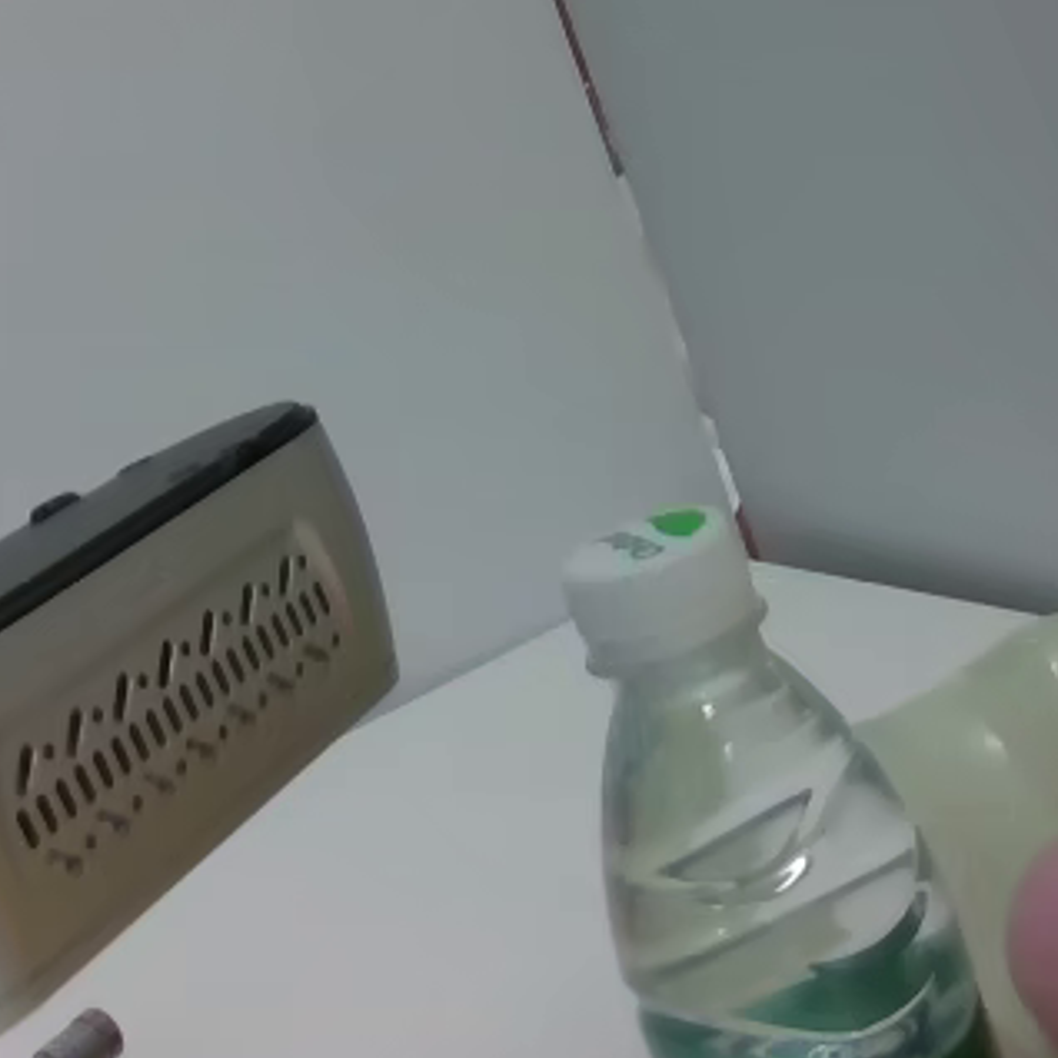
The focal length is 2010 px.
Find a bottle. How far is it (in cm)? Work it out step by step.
Position in the image: (796, 966)
Edge pixels: (609, 892), (892, 793)
Apparent span = √((892 - 609)² + (892 - 793)²) = 300 px
Real span ≈ 5.3 cm
Depth = focal length × real span / apparent span = 2010 × 5.3 / 300 = 35.5 cm
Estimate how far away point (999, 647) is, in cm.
57.3
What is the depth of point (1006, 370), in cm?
72.6
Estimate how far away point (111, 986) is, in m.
0.712
